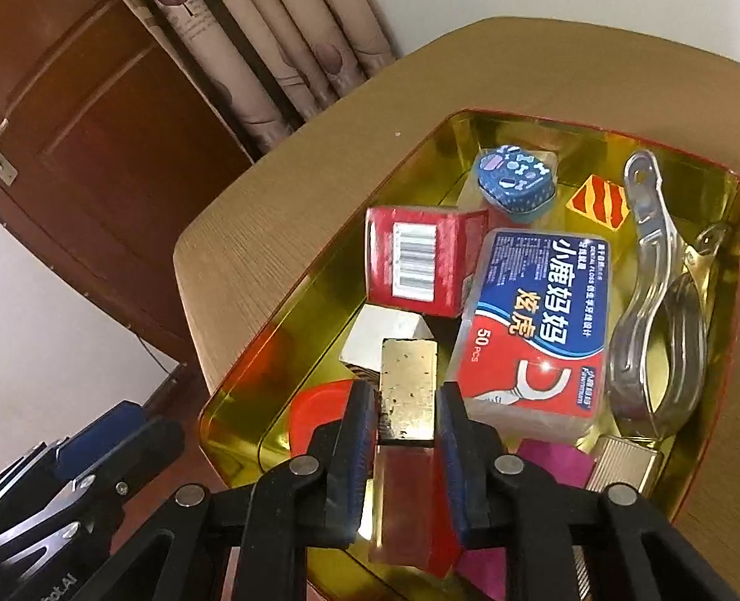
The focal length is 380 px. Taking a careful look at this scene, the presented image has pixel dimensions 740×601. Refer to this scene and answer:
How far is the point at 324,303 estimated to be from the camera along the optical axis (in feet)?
0.730

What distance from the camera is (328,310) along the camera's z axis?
0.741 feet

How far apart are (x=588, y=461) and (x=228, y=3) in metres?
0.865

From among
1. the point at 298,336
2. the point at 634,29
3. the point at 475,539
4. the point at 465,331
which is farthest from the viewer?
the point at 634,29

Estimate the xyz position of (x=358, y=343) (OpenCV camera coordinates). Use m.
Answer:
(-0.006, 0.021, 0.183)

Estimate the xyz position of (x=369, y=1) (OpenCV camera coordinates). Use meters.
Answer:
(-0.018, -0.661, 0.646)

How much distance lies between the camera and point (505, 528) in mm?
59

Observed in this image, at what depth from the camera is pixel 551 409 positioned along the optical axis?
128 millimetres

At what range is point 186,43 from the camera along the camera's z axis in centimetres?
56.0

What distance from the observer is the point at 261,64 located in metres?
0.687

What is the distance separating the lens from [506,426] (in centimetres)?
13.8

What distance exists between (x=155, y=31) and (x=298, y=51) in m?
0.323

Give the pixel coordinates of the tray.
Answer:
[733,272]

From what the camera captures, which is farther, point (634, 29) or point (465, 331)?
point (634, 29)

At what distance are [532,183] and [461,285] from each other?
7.1 centimetres

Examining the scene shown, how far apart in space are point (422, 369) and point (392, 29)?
821 mm

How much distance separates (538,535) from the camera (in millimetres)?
50

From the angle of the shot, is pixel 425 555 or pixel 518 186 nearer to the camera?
pixel 425 555
